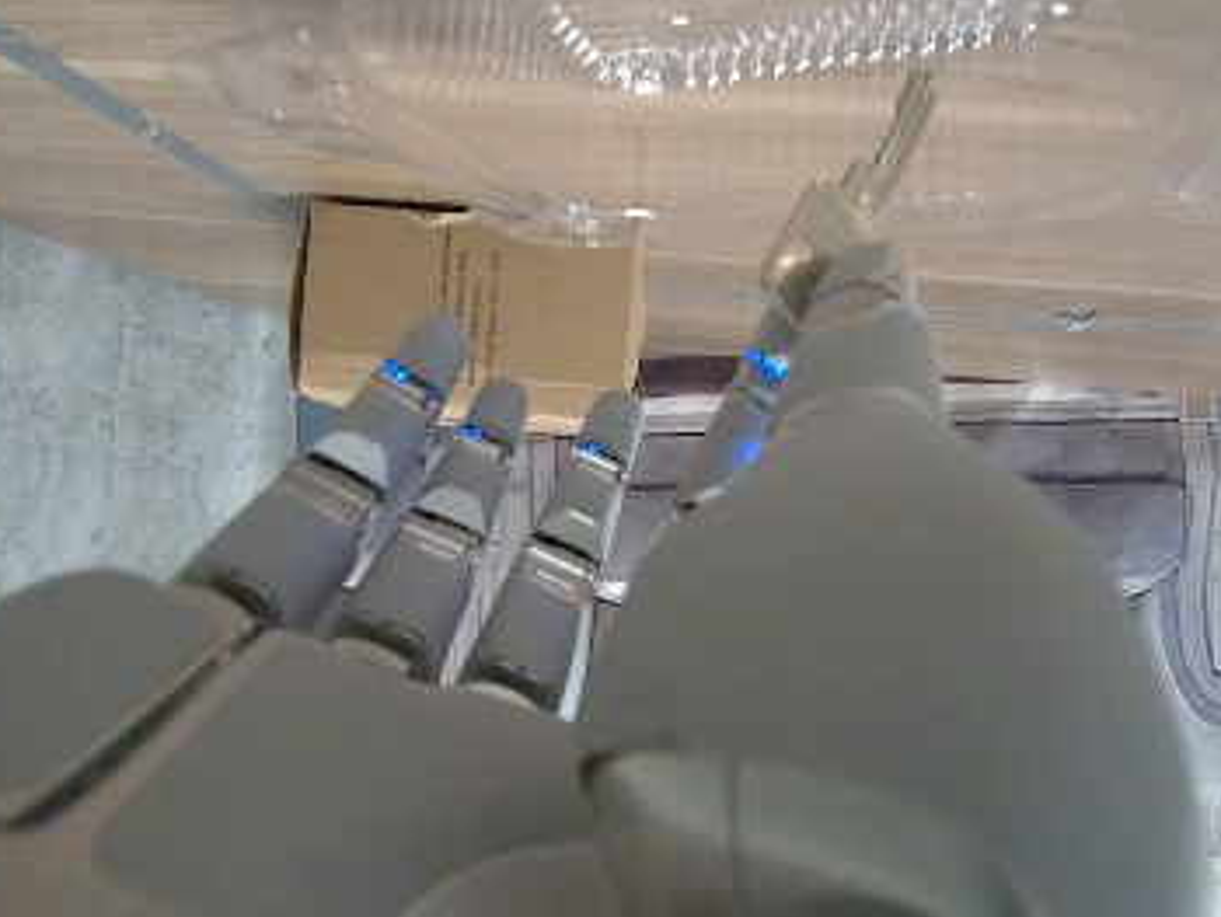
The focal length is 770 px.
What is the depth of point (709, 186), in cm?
28.6
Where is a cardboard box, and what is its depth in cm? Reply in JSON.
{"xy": [545, 305], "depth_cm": 34.9}
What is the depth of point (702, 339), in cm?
65.1
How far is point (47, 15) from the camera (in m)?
0.21
